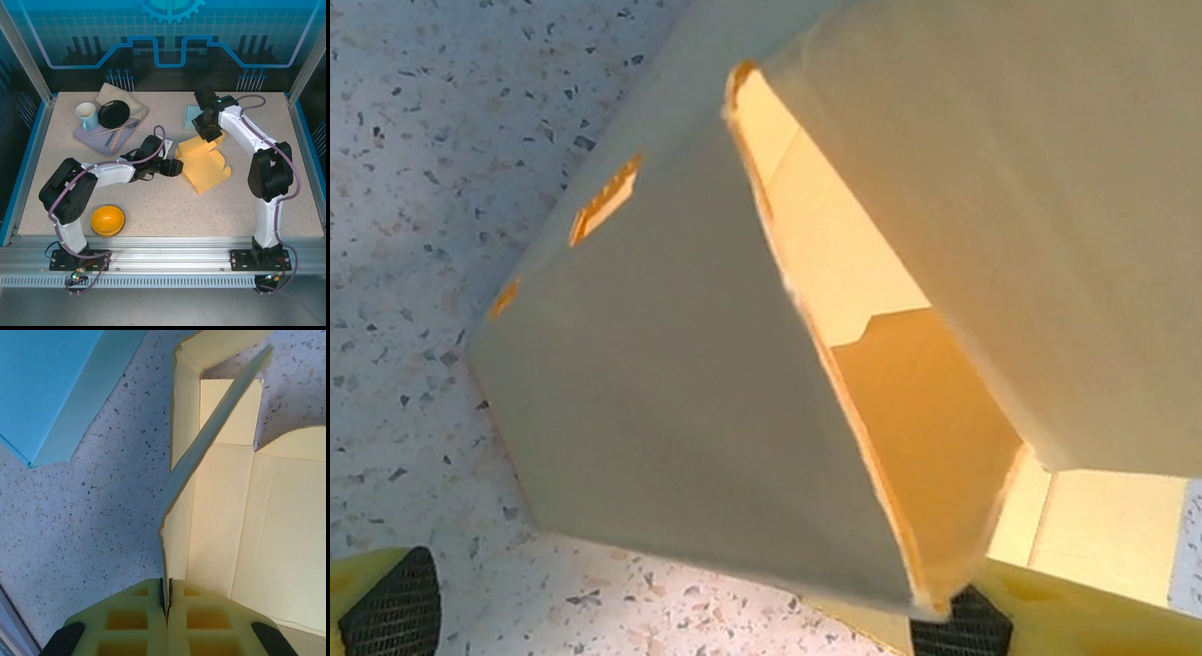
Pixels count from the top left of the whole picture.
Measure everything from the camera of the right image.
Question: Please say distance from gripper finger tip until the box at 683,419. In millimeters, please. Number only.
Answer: 28

